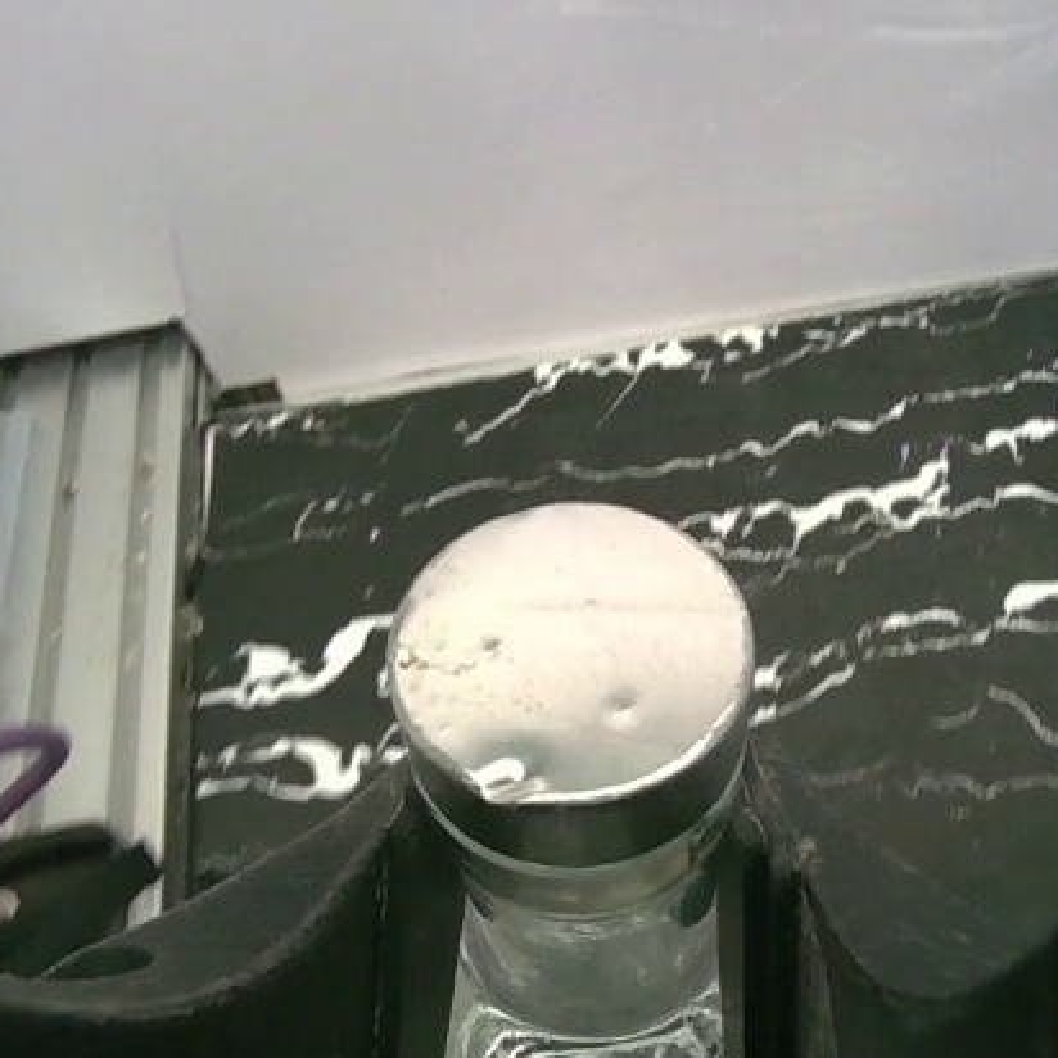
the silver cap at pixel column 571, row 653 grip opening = 1.2in
